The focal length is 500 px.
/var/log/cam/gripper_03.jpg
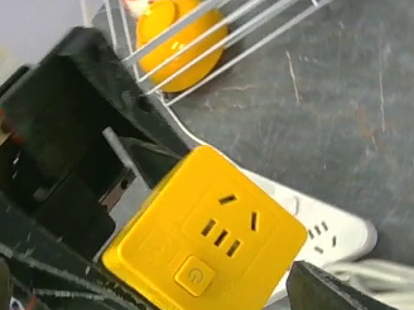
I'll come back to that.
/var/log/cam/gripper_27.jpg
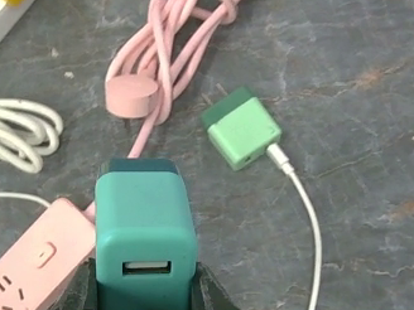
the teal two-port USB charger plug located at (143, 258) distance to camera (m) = 0.122
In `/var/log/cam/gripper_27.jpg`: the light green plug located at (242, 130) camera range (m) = 0.346
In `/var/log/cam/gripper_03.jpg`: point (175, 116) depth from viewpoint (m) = 0.584
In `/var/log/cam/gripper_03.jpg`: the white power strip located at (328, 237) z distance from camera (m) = 0.393
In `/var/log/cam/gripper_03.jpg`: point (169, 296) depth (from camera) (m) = 0.179
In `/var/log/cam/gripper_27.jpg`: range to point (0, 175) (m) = 0.376
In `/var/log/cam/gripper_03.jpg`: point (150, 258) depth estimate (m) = 0.180
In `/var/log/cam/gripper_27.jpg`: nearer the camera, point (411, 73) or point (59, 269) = point (59, 269)
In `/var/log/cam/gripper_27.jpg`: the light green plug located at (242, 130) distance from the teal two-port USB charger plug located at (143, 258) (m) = 0.231
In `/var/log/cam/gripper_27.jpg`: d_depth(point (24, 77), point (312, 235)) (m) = 0.057
